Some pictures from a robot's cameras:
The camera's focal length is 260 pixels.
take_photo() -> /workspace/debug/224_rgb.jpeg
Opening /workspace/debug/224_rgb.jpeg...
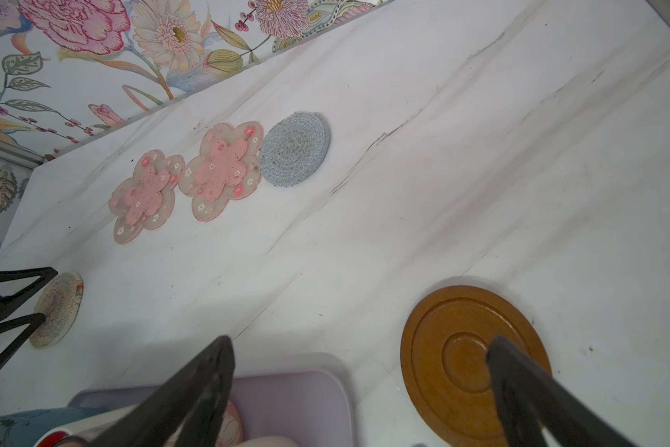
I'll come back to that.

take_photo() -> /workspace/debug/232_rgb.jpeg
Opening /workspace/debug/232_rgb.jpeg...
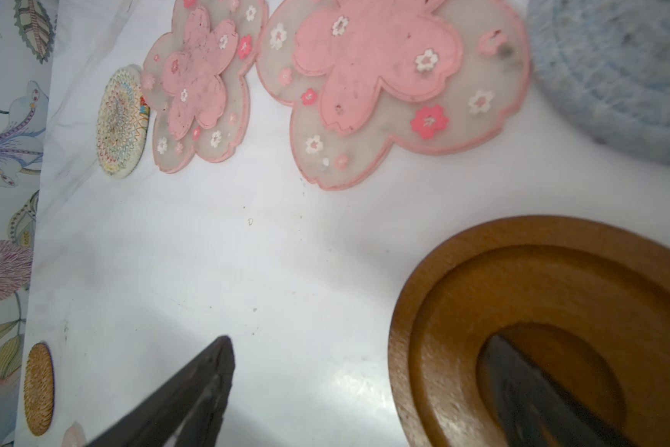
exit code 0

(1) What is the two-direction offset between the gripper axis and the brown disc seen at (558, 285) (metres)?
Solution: Roughly 0.07 m to the right and 0.03 m up.
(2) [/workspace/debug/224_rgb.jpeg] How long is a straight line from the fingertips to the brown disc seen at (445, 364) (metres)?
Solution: Distance is 0.16 m.
